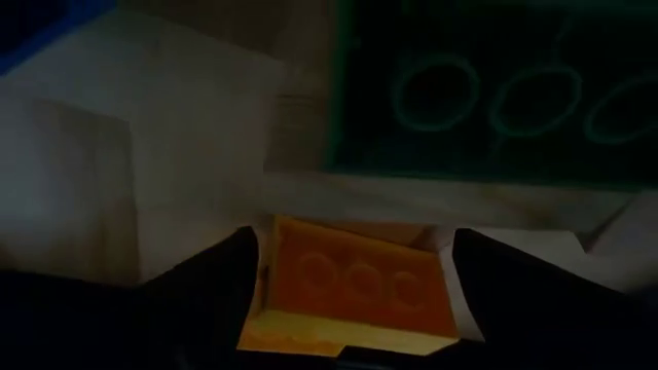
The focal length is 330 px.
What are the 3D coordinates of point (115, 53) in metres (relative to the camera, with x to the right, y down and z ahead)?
(-0.045, -0.028, 0.069)

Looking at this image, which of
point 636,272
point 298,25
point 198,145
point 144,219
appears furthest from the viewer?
point 636,272

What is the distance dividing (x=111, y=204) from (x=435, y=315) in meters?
0.109

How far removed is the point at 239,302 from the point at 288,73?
0.198 feet

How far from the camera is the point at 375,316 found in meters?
0.097

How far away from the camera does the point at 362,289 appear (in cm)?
10.0

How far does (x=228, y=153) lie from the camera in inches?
3.57

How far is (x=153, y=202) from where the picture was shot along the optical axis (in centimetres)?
10.6

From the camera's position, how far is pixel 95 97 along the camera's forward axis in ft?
0.253

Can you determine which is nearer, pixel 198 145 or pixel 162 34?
pixel 162 34

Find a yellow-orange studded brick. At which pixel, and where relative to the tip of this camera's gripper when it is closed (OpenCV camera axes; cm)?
(354, 293), offset (-0.3, 1.2, -1.1)

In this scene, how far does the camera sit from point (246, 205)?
10.7 centimetres

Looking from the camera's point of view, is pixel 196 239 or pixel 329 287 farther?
pixel 196 239

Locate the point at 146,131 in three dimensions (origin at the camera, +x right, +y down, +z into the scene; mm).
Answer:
(-47, -15, 85)

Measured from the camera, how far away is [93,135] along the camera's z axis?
3.37 inches

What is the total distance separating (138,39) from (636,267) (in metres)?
0.190

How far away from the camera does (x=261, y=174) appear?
0.096m
